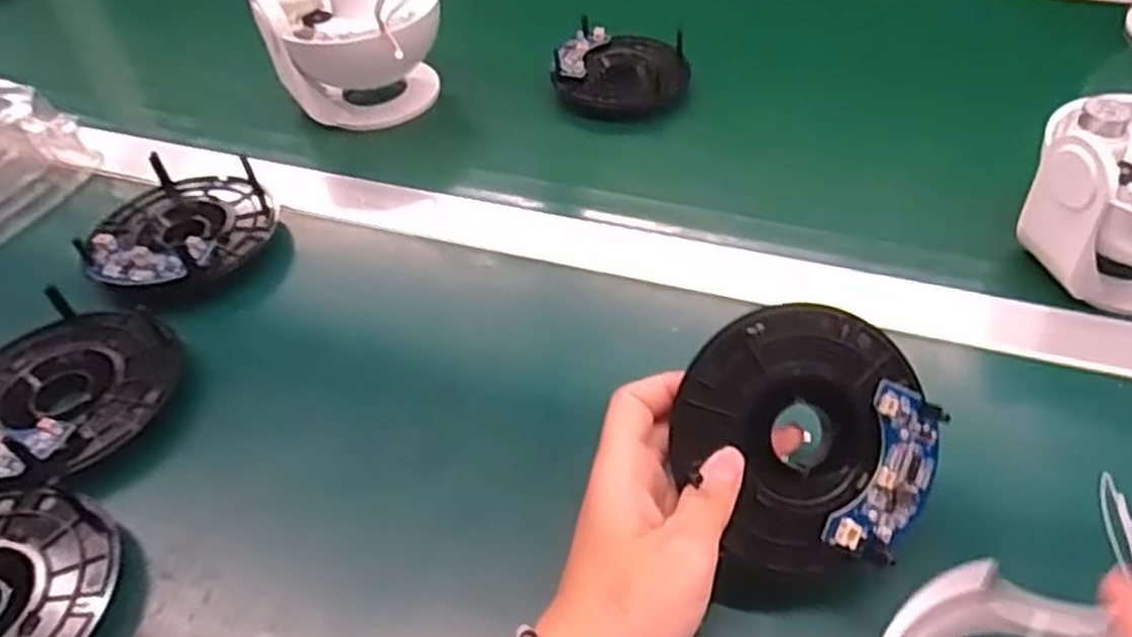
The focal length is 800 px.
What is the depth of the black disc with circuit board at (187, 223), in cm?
47.1
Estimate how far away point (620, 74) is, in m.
0.586
